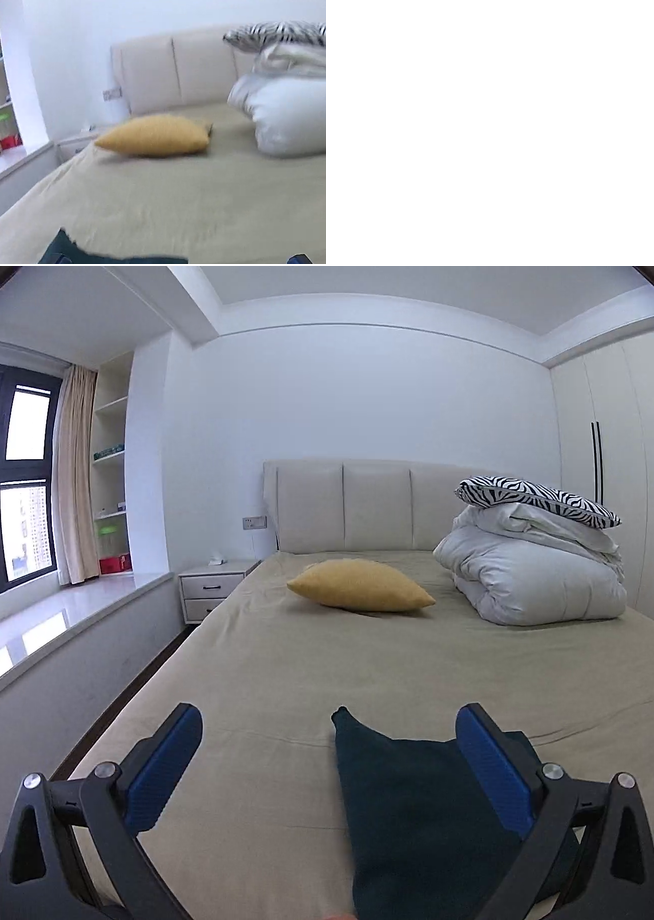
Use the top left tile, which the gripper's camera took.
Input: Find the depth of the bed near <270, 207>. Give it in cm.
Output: 53.1cm or so.
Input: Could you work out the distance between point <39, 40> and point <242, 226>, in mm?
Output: Close to 2390mm.
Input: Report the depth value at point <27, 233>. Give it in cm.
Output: 58.4cm from the camera.
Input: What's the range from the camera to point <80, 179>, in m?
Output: I'd say 0.901m.
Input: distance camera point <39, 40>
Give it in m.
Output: Around 2.151m.
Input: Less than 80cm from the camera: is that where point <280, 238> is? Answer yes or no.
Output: yes
